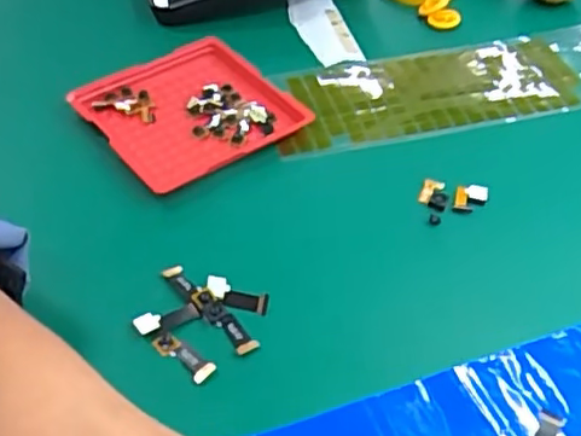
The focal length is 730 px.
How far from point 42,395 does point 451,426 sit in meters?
0.160

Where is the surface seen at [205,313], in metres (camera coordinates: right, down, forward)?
(-0.036, 0.041, 0.309)

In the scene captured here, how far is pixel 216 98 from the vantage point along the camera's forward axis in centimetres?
41.1

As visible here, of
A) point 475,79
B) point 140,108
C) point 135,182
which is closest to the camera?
point 135,182

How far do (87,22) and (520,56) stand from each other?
278 mm

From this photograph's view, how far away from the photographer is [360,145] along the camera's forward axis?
0.393 meters

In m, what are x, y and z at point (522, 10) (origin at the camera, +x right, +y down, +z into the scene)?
(0.158, -0.142, 0.501)

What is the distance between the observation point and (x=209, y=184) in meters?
0.367

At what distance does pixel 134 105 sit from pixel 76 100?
3.2 centimetres

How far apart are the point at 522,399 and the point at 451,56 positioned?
0.240m

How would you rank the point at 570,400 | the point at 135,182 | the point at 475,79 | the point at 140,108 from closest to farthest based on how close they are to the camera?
the point at 570,400
the point at 135,182
the point at 140,108
the point at 475,79

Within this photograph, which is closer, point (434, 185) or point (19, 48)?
point (434, 185)

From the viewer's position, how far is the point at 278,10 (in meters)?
0.479

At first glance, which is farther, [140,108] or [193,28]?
[193,28]

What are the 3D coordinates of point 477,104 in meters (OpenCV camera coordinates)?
(0.108, -0.065, 0.423)

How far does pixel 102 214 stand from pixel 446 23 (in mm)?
253

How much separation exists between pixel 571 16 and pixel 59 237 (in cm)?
35.0

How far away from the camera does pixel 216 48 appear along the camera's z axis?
17.17 inches

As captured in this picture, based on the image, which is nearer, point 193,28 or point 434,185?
point 434,185

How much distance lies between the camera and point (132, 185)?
1.184ft

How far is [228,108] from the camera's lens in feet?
1.327

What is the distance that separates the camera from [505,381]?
0.964 ft

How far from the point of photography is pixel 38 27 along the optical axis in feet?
1.564
